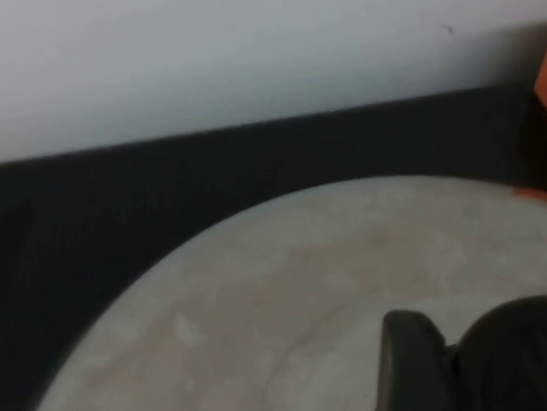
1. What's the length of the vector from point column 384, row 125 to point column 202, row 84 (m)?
0.082 m.
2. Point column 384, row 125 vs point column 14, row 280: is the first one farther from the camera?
Yes.
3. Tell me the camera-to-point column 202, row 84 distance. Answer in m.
0.301 m.
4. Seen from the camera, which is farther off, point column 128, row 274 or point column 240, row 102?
Point column 240, row 102.
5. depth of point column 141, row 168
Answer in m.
0.301 m.
